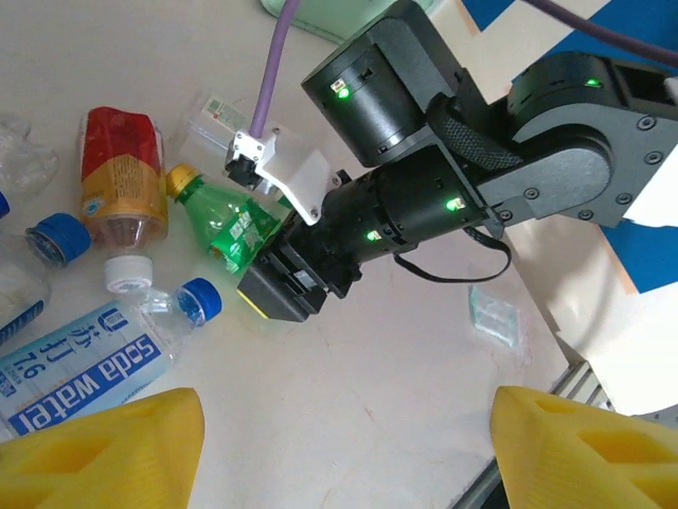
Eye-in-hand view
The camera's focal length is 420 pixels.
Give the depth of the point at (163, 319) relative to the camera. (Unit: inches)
10.5 in.
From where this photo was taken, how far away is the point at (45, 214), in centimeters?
29.8 cm.
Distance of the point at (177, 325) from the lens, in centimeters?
27.9 cm.
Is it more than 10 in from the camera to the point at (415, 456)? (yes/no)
Yes.
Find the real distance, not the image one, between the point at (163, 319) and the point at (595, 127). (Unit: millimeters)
259 mm.
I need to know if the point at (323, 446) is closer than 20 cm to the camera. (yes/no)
No.
